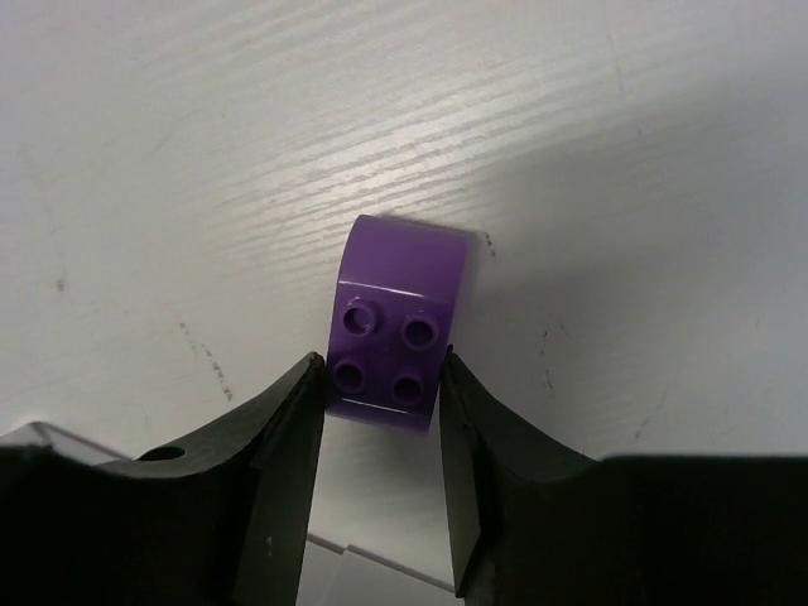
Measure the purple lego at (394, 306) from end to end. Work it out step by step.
Real span ≈ 5.7 cm
Edges: (371, 421), (411, 222)
Apparent span = √((411 - 371)² + (421 - 222)²) = 203 px
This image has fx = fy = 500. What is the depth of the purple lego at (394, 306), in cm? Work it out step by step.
Distance from the camera = focal length × real span / apparent span = 500 × 5.7 / 203 = 14.0 cm
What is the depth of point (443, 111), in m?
0.142
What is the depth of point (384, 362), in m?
0.133
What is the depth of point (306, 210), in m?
0.156
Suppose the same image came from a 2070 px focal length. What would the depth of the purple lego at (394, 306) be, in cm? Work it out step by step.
Distance from the camera = focal length × real span / apparent span = 2070 × 5.7 / 203 = 58.1 cm
